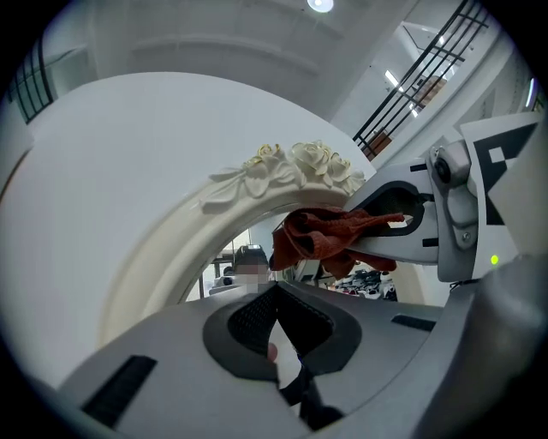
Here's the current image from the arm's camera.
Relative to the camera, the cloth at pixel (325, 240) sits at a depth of 0.12m.
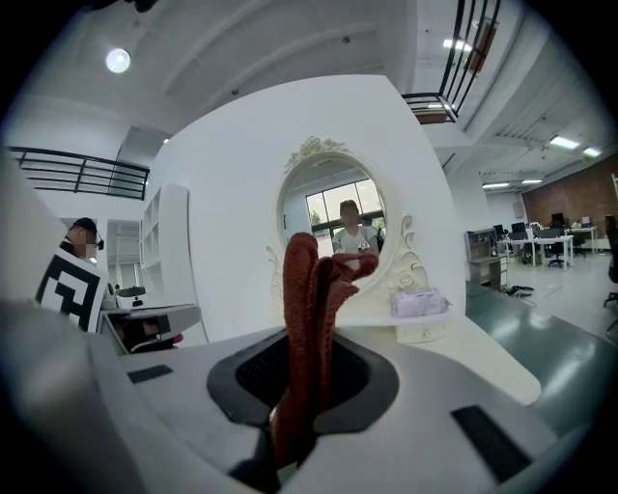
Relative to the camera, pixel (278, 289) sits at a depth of 0.64m.
